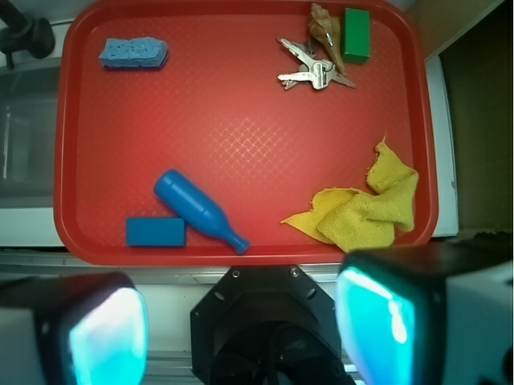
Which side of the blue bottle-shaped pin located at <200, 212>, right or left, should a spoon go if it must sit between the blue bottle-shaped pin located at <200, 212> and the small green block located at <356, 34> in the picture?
right

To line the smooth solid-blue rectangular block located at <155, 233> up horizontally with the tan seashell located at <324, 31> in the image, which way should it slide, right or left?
right

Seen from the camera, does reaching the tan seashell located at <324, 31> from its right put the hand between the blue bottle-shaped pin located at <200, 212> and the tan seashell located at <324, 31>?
no

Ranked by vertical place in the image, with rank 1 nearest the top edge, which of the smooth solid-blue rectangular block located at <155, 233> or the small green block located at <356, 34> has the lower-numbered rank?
the small green block

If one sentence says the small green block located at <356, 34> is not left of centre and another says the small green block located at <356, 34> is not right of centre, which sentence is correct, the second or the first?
the first

